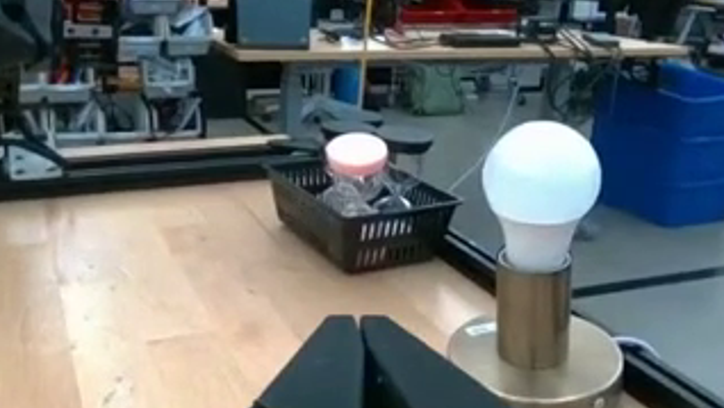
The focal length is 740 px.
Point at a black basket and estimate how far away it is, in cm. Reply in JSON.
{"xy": [379, 240], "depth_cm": 57.8}
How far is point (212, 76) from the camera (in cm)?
319.1
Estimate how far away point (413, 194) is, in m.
0.614
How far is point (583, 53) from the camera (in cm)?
272.3
